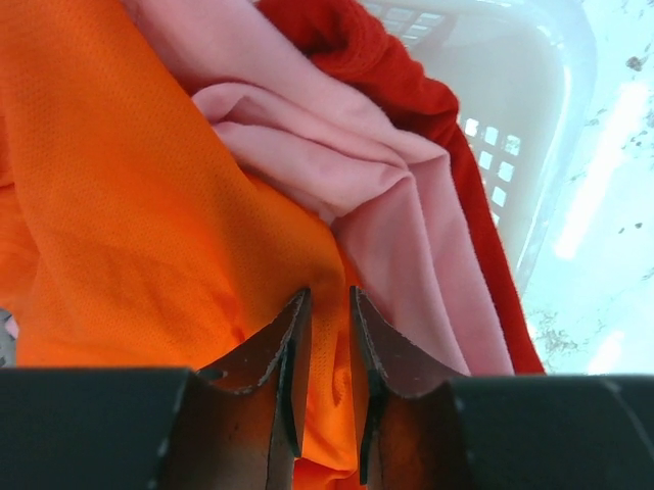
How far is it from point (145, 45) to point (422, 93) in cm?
9.4

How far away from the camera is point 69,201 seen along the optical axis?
0.130m

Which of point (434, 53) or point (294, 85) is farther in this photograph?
point (434, 53)

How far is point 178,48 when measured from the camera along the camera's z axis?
10.6cm

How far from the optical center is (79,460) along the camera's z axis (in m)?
0.030

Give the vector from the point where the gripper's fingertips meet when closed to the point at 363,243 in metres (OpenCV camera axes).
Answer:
(0.014, -0.020, 0.014)

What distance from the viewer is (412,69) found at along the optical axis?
135 mm

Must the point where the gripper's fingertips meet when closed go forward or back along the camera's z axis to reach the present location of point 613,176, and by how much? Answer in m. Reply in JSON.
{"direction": "forward", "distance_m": 0.107}

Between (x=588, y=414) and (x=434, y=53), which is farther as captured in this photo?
(x=434, y=53)

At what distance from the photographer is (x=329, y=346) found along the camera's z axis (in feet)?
0.494

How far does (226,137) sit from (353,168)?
0.047 meters

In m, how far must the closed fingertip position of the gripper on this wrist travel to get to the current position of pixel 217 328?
0.052

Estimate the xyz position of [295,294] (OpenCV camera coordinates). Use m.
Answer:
(-0.013, 0.017, 0.139)

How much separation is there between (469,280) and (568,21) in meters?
0.087

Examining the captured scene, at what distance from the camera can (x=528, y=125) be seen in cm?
13.9

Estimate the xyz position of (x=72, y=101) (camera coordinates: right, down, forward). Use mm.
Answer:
(-71, -39, 107)

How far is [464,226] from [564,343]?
0.237 m

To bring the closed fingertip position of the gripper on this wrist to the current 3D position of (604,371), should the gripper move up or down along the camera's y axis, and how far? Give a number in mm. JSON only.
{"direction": "down", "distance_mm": 89}

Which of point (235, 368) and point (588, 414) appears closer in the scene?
point (588, 414)

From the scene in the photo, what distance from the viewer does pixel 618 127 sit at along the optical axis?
9.51 inches

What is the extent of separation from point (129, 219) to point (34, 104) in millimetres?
43

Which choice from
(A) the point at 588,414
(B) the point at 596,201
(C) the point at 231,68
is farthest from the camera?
(B) the point at 596,201

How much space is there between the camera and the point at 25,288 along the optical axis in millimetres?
172

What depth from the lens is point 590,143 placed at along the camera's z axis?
24.6cm

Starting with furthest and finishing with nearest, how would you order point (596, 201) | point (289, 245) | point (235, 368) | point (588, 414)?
point (596, 201)
point (289, 245)
point (235, 368)
point (588, 414)

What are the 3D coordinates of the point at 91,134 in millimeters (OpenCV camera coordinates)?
(-70, -33, 115)

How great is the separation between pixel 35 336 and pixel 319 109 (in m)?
0.148
